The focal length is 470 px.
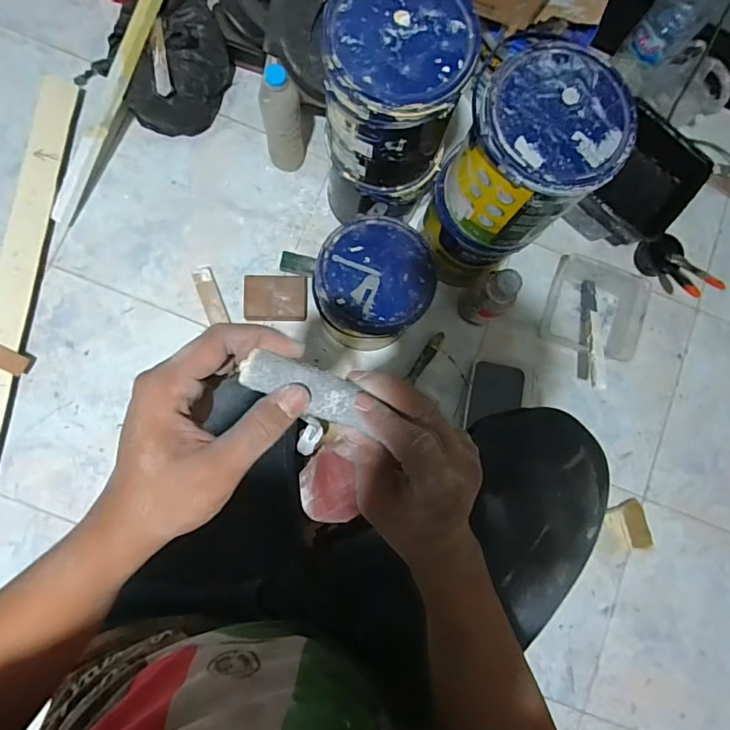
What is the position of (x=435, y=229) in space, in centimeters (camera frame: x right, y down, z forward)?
(11.8, -22.8, 79.9)

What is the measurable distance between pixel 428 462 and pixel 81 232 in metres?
0.872

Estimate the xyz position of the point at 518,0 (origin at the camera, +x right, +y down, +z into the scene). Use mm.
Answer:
(230, -548, 713)

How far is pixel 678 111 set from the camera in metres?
0.957

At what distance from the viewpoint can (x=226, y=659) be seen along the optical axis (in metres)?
0.348

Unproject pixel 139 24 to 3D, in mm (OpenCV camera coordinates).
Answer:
(-387, -583, 814)

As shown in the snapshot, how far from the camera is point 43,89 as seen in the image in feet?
2.797

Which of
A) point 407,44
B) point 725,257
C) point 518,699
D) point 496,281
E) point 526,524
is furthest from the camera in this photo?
point 725,257

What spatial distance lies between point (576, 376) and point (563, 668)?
0.521m

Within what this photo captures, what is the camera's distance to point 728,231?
3.276 feet

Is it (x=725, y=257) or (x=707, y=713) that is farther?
(x=725, y=257)

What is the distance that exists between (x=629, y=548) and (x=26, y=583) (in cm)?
92.5

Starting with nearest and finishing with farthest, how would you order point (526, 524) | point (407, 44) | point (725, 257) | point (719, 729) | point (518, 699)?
1. point (518, 699)
2. point (526, 524)
3. point (407, 44)
4. point (719, 729)
5. point (725, 257)

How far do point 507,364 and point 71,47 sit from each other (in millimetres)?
1047

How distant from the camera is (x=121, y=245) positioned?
0.878 m

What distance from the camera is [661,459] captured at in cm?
91.0

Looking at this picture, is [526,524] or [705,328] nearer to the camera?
[526,524]

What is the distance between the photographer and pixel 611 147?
0.546m

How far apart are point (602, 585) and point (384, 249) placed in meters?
0.722

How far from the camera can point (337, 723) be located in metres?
0.323

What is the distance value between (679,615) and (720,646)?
0.321ft

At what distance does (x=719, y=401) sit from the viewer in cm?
92.4

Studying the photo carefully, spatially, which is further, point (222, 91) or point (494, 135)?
point (222, 91)
